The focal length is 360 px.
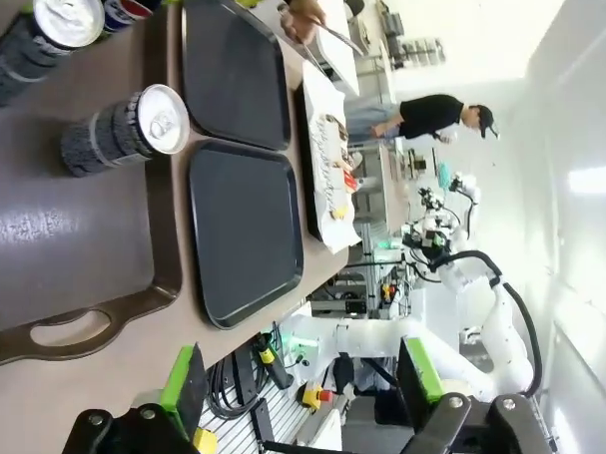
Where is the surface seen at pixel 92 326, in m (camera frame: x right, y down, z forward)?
(-0.188, 0.089, 0.277)

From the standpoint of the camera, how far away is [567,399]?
9.933 feet

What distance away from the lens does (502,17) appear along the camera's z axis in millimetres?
3686

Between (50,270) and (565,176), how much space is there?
177.23 inches

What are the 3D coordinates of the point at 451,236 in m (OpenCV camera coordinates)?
(0.441, 0.029, 1.012)

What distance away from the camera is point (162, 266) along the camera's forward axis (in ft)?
1.219

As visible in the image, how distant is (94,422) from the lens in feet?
0.325

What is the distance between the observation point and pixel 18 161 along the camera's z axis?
0.224 m

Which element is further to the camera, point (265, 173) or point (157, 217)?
point (265, 173)

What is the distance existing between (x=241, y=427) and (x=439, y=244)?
0.733m

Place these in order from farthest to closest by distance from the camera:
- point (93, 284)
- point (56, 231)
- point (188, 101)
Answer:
point (188, 101) → point (93, 284) → point (56, 231)

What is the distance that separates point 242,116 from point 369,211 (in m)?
2.721

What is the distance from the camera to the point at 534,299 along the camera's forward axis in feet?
14.112

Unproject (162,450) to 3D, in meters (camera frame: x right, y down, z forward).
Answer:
(-0.047, 0.075, 0.098)

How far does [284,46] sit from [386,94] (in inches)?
144.03

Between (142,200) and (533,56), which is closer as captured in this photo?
(142,200)

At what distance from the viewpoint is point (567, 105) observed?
3.070 m

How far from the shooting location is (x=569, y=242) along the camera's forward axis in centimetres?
331.9

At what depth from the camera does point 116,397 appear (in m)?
0.301

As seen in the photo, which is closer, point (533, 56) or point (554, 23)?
point (554, 23)

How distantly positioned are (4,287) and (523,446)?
0.322 metres

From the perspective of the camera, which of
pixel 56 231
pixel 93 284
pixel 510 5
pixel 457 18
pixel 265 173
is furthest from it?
pixel 457 18

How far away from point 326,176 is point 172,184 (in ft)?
1.601
